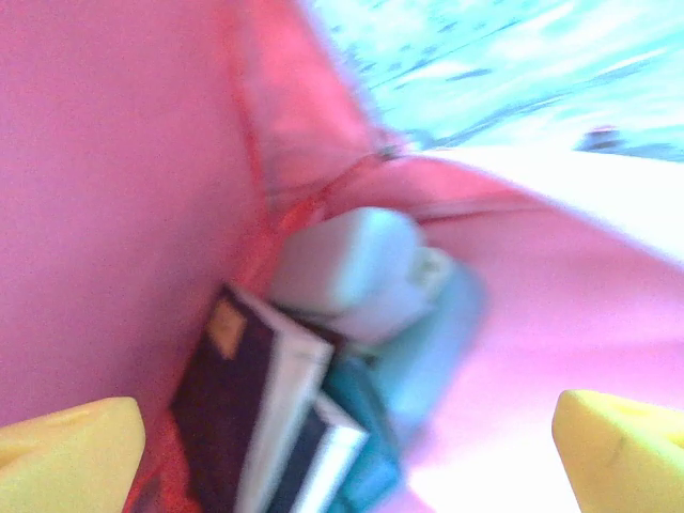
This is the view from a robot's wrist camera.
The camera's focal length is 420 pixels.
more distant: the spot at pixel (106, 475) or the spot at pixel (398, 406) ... spot at pixel (398, 406)
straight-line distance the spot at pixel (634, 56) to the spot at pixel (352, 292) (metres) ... 0.32
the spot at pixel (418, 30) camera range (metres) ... 0.50
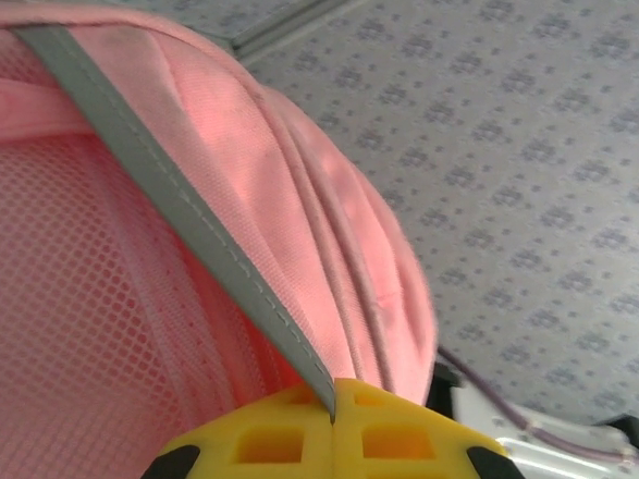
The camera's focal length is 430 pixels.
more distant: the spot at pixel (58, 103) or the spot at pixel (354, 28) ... spot at pixel (354, 28)
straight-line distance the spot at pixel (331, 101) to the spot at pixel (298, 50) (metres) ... 0.11
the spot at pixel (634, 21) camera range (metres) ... 0.60
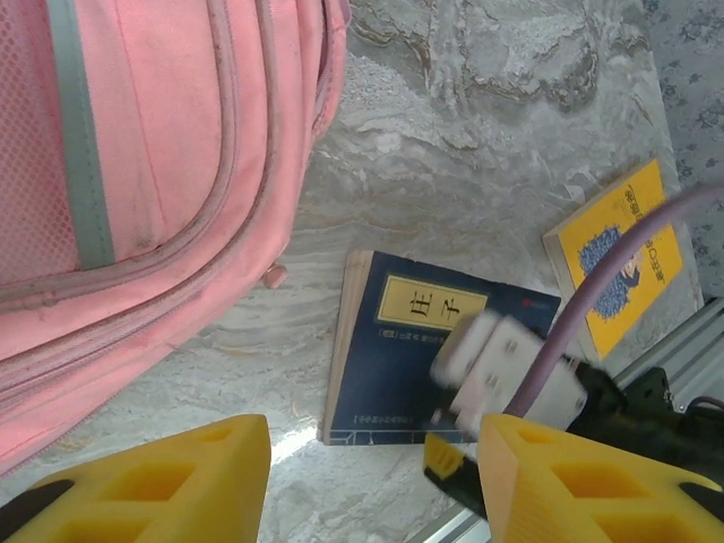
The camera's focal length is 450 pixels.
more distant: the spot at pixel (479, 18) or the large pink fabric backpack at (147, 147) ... spot at pixel (479, 18)
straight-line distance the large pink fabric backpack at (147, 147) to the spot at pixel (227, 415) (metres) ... 0.18
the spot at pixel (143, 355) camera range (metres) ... 0.18
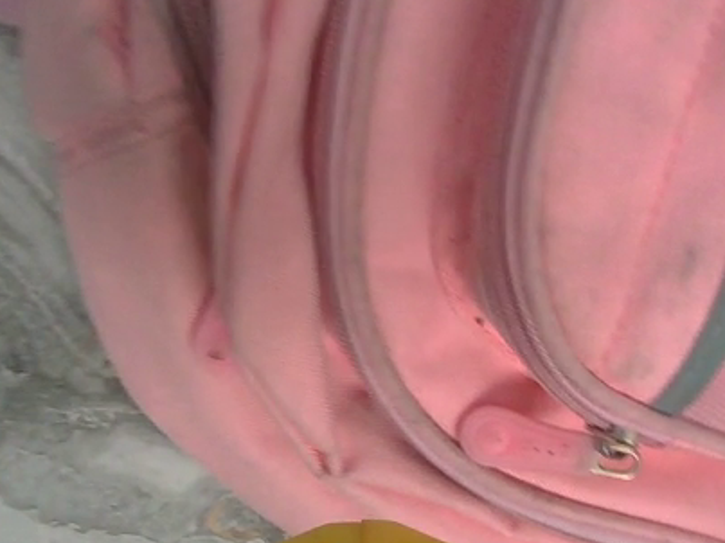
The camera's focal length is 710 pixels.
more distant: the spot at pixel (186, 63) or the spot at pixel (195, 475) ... spot at pixel (195, 475)
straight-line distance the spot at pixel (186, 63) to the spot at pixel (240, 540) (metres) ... 0.14
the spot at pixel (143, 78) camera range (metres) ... 0.15
